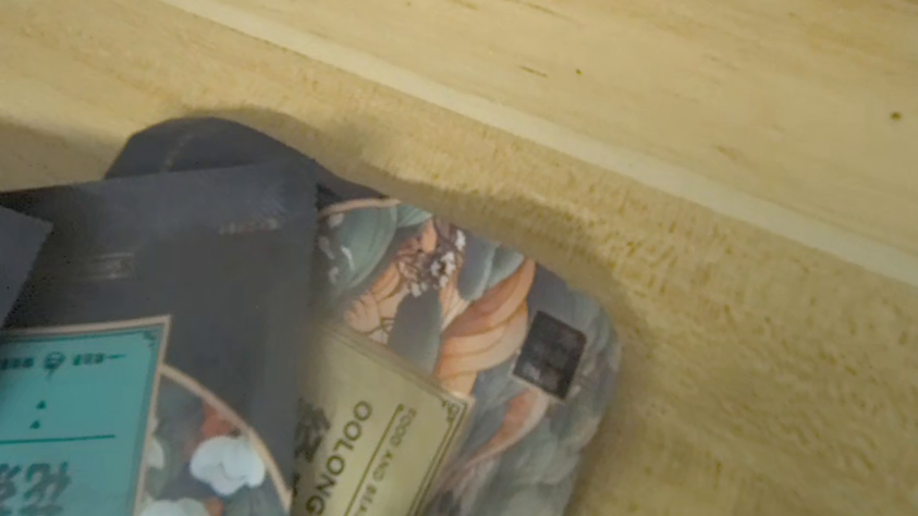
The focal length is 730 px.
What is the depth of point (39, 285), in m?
0.115
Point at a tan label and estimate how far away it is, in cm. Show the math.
Pixel: (380, 425)
Endpoints: (295, 454), (416, 514)
Size in pixels = √((416 − 295)² + (514 − 454)²) = 135 px
Real size ≈ 1.9 cm
Depth = focal length × real size ÷ size in pixels = 730 × 1.9 ÷ 135 = 10.3 cm
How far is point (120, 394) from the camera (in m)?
0.106
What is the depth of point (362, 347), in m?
0.108
